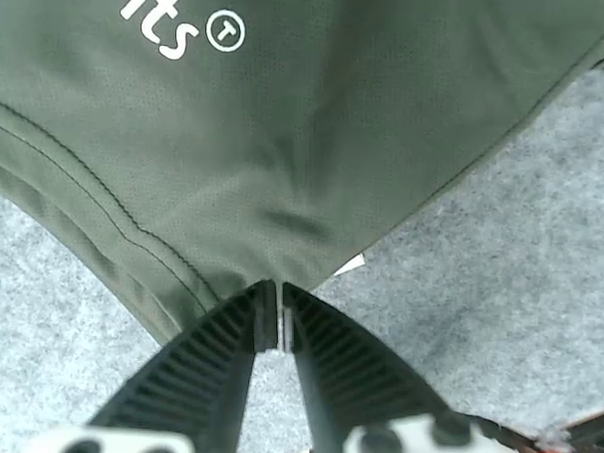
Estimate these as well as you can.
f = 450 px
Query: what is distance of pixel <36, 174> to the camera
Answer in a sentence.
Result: Its depth is about 6.5 in.
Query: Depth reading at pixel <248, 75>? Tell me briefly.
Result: 5.9 in.
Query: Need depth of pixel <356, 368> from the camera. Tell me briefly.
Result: Looks like 3.7 in.
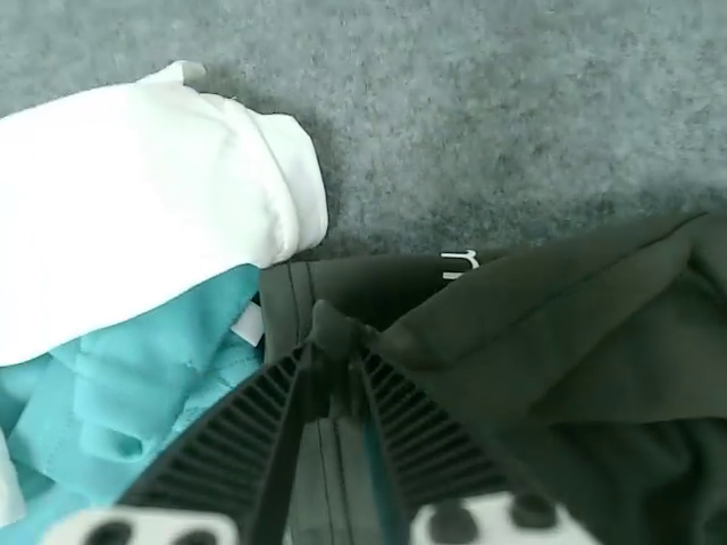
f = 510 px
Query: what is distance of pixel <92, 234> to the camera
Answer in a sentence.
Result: Its depth is about 6.5 in.
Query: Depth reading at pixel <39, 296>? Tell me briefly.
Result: 6.6 in.
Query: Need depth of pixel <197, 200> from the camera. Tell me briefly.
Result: Looks like 6.5 in.
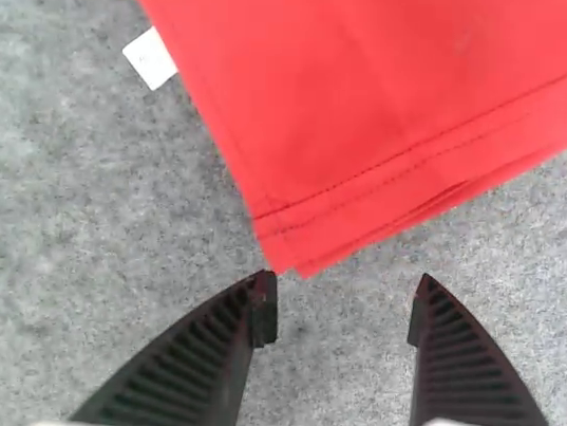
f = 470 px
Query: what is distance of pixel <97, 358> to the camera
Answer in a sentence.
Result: Its depth is about 7.5 in.
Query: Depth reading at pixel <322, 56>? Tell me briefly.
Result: 5.4 in.
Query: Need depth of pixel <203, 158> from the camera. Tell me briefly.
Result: Looks like 6.7 in.
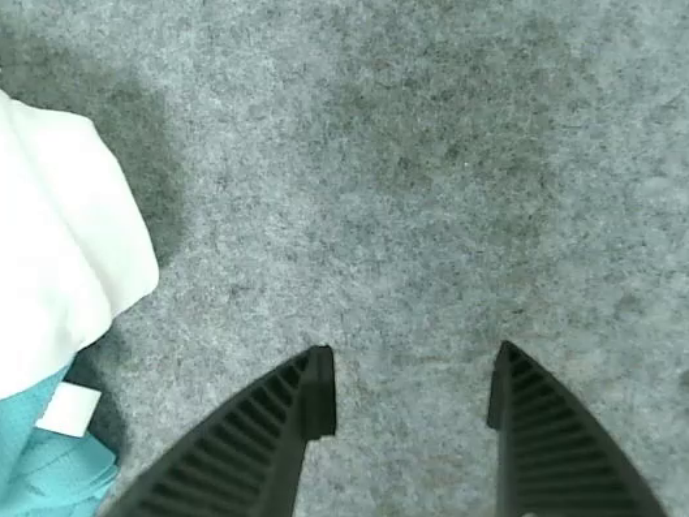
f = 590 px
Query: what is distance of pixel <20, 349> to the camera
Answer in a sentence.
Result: Its depth is about 5.4 in.
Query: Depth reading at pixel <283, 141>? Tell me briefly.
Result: 7.0 in.
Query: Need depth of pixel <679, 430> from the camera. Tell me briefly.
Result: Looks like 7.3 in.
